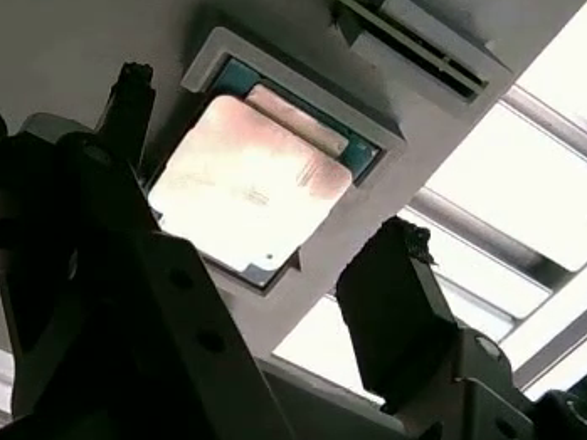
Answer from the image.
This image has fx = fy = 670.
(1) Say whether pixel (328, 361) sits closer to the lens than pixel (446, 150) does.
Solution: nope
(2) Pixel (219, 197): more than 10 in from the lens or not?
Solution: nope
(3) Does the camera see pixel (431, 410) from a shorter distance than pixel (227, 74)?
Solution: yep
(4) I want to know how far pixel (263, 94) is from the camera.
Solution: 6.4 in
